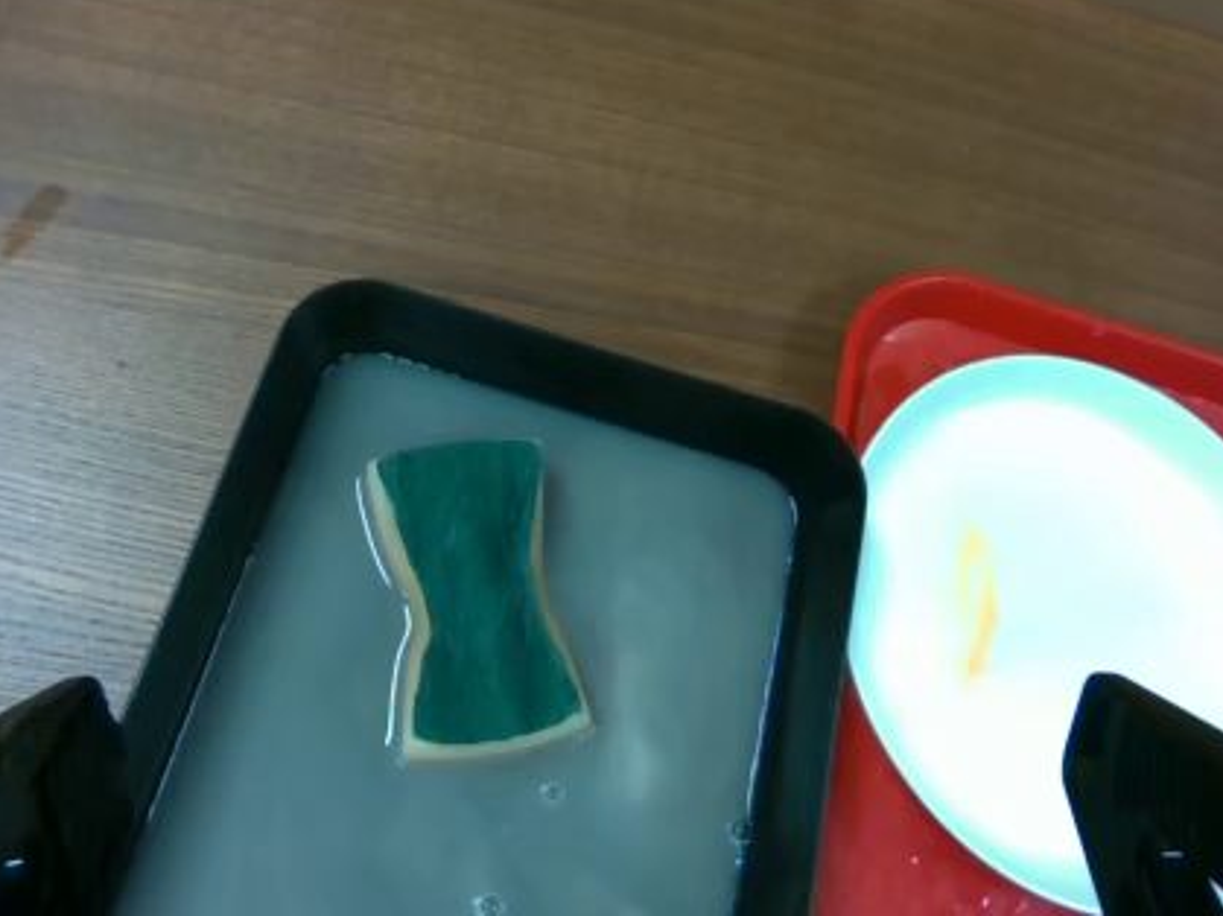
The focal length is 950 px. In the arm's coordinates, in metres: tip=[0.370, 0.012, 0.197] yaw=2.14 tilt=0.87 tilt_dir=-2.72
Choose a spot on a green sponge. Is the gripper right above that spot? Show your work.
Green sponge: at (488, 701)
Spot straight below the gripper: (473, 771)
Error right in the picture ≈ 0.002 m
Error up in the picture ≈ 0.018 m
Picture right, in the arm's axes = (cos(yaw), sin(yaw)) = (cos(2.14), sin(2.14)) = (-0.539, 0.842)
Picture up, in the arm's axes = (-sin(yaw), cos(yaw)) = (-0.842, -0.539)
Move = error right × picture right + error up × picture up = 0.002 × (-0.539, 0.842) + 0.018 × (-0.842, -0.539) = (-0.016, -0.008) m
Target = tip + move = (0.370, 0.012) + (-0.016, -0.008) = (0.354, 0.004) m
Length of the move = √((-0.016)² + (-0.008)²) = 0.018 m
Lined up (within 0.02 m)? 0.018 < 0.02, so yes
